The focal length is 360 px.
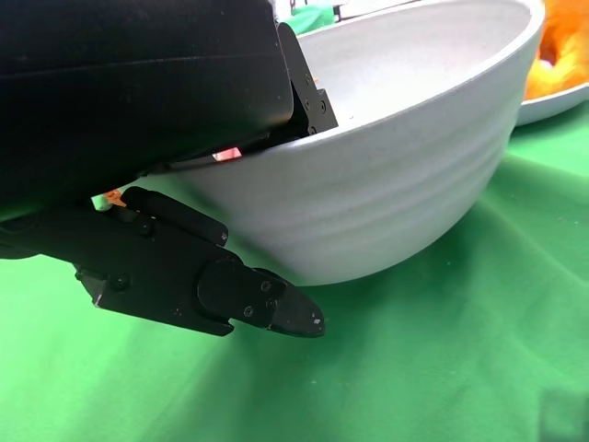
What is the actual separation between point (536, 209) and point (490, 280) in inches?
2.56

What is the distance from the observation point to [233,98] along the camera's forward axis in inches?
3.21

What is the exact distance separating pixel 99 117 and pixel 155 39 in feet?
0.062

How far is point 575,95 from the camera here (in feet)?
0.893

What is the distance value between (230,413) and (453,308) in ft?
0.340

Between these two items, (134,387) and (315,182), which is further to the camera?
(134,387)

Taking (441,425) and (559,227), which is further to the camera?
(559,227)

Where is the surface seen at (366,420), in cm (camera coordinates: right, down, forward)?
(2.3, 7.0, 12.6)

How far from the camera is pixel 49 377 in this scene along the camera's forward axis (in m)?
0.185

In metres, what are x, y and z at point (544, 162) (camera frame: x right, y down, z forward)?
(0.165, -0.040, 0.241)

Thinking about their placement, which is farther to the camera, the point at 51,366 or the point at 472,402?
the point at 51,366

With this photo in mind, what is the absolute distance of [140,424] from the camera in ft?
0.485

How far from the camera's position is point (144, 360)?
0.179 metres

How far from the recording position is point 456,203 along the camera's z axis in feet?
0.460

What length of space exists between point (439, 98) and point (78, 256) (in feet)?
0.321

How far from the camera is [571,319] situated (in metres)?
0.139

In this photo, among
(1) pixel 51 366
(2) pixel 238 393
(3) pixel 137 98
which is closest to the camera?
(3) pixel 137 98

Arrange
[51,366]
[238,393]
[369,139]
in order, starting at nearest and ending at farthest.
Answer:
[369,139] < [238,393] < [51,366]

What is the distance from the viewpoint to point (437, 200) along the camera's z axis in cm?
12.7

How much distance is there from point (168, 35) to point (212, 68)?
0.035 ft

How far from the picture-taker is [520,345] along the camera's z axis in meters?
0.135

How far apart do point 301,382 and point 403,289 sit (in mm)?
66

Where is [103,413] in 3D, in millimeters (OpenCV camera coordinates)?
(-87, 85, 157)
